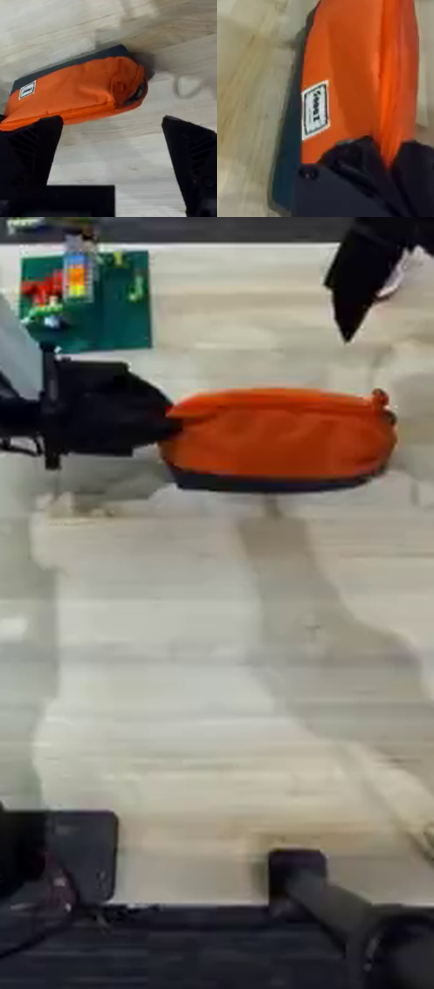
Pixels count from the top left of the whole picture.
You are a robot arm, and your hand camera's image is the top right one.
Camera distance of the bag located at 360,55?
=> 23.7 centimeters
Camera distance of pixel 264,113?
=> 29.9 centimeters
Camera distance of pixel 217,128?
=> 27.7 centimeters
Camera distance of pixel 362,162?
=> 15.5 centimeters
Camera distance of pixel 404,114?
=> 21.9 centimeters
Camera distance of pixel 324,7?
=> 30.9 centimeters
